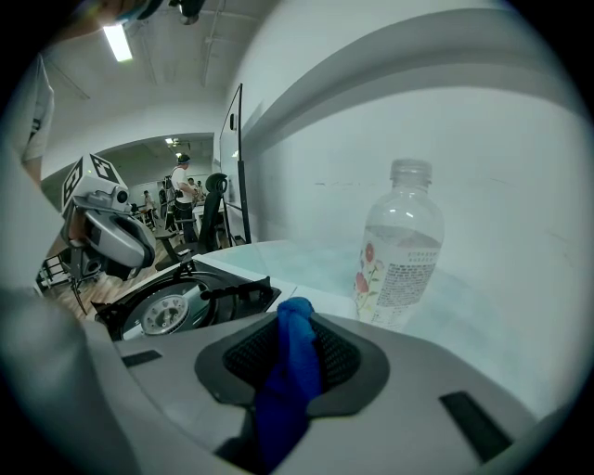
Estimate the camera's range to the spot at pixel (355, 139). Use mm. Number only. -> 462
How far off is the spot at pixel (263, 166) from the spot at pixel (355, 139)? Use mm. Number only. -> 981
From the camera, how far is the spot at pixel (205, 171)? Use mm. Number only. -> 3589
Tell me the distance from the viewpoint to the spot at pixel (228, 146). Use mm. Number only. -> 987
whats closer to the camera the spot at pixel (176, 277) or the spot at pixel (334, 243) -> spot at pixel (176, 277)
